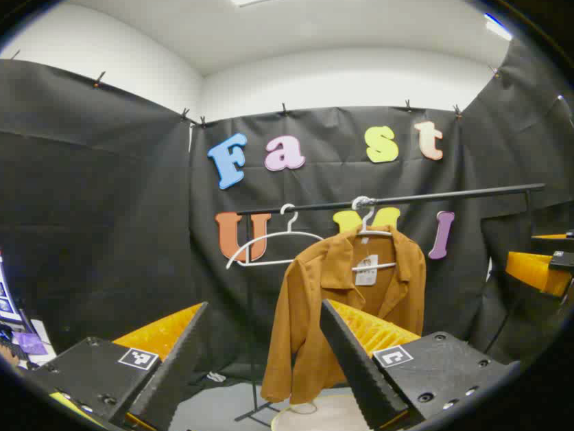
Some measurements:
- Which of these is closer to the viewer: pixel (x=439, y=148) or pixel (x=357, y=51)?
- Weighing pixel (x=439, y=148) against pixel (x=357, y=51) for camera distance, the nearer is pixel (x=439, y=148).
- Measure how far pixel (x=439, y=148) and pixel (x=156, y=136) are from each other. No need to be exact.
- The straight-line distance between pixel (x=439, y=148) and pixel (x=156, y=136) is 153cm.
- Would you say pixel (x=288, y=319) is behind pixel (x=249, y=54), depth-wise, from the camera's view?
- No.
